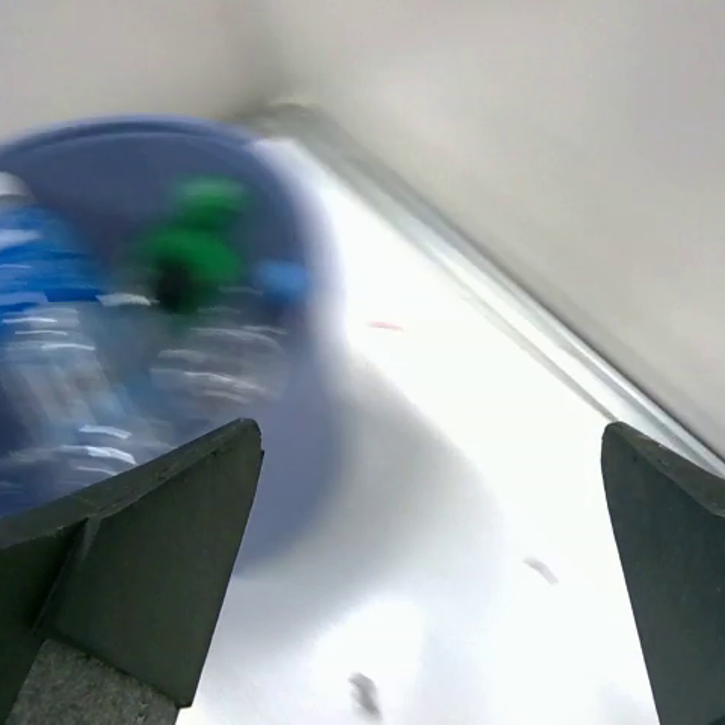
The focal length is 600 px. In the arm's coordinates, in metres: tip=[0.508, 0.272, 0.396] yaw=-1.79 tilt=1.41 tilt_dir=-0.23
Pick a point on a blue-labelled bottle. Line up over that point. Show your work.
Blue-labelled bottle: at (33, 320)
Where the gripper would land: (427, 625)
Gap right in the image ≈ -0.248 m
Gap up in the image ≈ 0.146 m
Image right, in the arm's axes = (cos(yaw), sin(yaw)) = (cos(-1.79), sin(-1.79)) = (-0.217, -0.976)
Image up, in the arm's axes = (-sin(yaw), cos(yaw)) = (0.976, -0.217)
Move = gap right × image right + gap up × image up = -0.248 × (-0.217, -0.976) + 0.146 × (0.976, -0.217) = (0.196, 0.210) m
Goal = tip + move = (0.508, 0.272) + (0.196, 0.210) = (0.704, 0.482) m
Distance to move = √(0.196² + 0.210²) = 0.287 m
Lined up before the move (within 0.02 m)? 0.287 ≥ 0.02, so no
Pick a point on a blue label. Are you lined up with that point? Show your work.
Blue label: at (20, 260)
Where the gripper would land: (427, 625)
Gap right in the image ≈ -0.253 m
Gap up in the image ≈ 0.175 m
Image right, in the arm's axes = (cos(yaw), sin(yaw)) = (cos(-1.79), sin(-1.79)) = (-0.217, -0.976)
Image up, in the arm's axes = (-sin(yaw), cos(yaw)) = (0.976, -0.217)
Move = gap right × image right + gap up × image up = -0.253 × (-0.217, -0.976) + 0.175 × (0.976, -0.217) = (0.226, 0.209) m
Goal = tip + move = (0.508, 0.272) + (0.226, 0.209) = (0.734, 0.481) m
Distance to move = √(0.226² + 0.209²) = 0.308 m
Lined up (within 0.02 m)? 0.308 ≥ 0.02, so no
